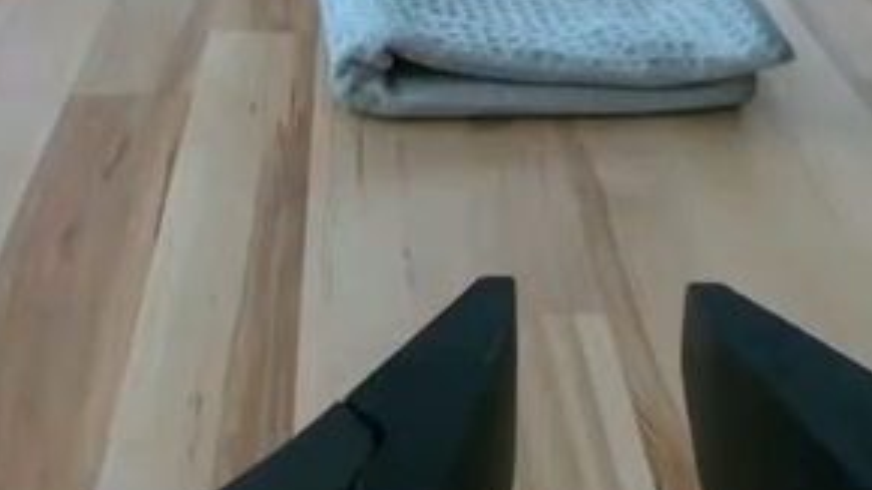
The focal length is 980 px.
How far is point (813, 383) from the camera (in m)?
0.079
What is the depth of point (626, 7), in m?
0.457
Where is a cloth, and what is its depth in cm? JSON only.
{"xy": [467, 37], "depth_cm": 39.4}
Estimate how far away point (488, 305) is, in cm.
9.8
